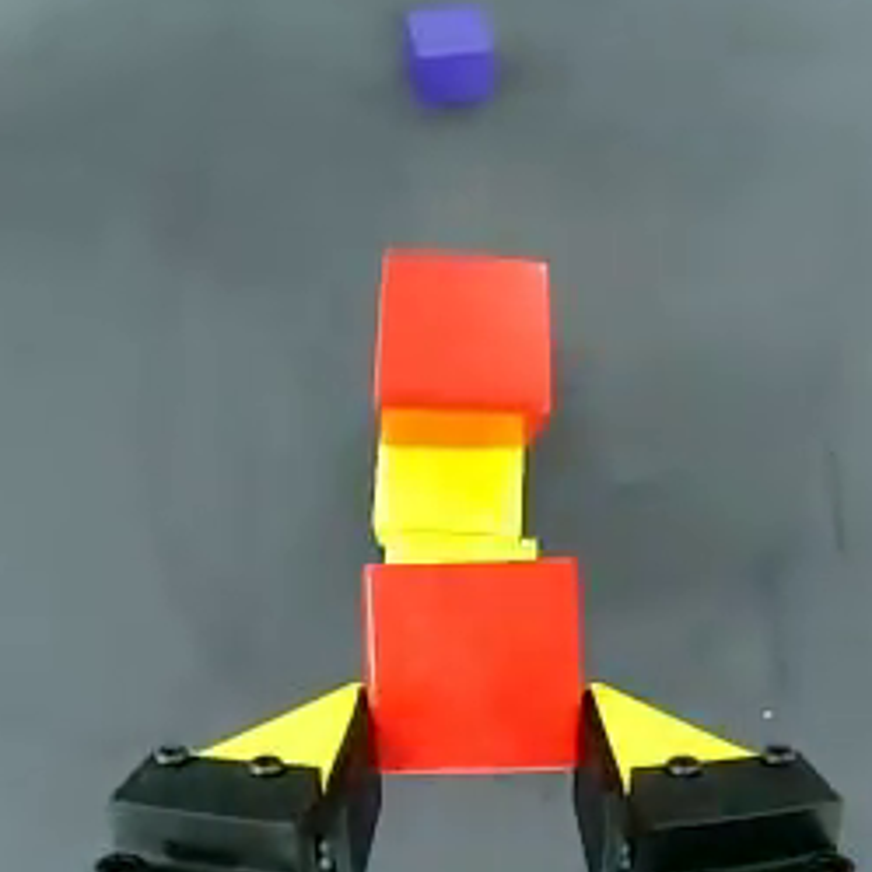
1. Check whether the width of the small red cube located at (471, 663) is under 0.59 inches.
nope
2. Depth of the small red cube located at (471, 663) from the viewer? Roughly is fine.
4 inches
